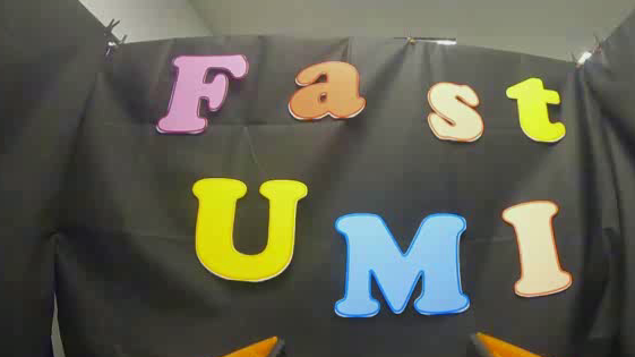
**Looking at this photo, is point (555, 147) farther from the camera than point (137, 102)? Yes or no?**
no

**Of point (290, 48) and point (573, 279), is the latter farther from the camera? Yes or no?**
no

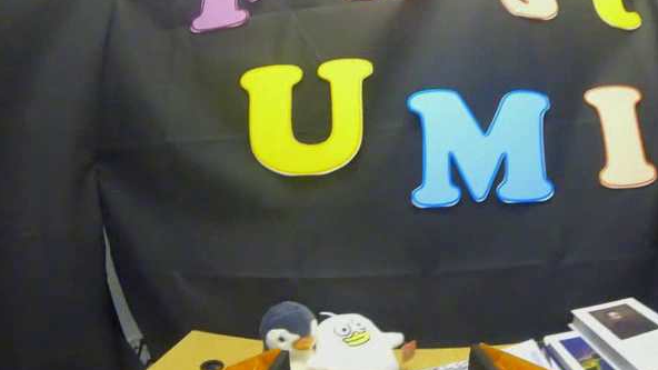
**Looking at this photo, is the white duck near (356, 359) farther from the camera than point (649, 76)? Yes or no?**
no

**Of point (310, 179) and the grey penguin near (287, 331), is the latter farther from the camera? Yes or no?**
no

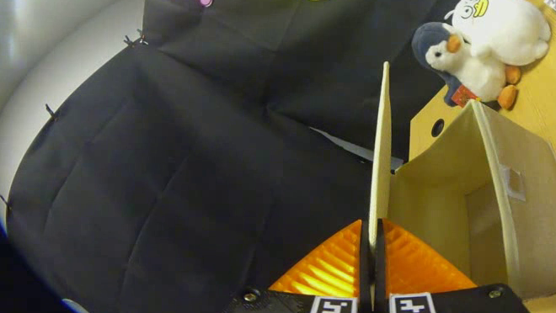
**Looking at this photo, is the black cloth wall near (203, 177) farther from the camera than point (205, 86)? Yes or no?**
no

**Of point (466, 23) and point (278, 55), is the latter farther from the camera? Yes or no?**
yes

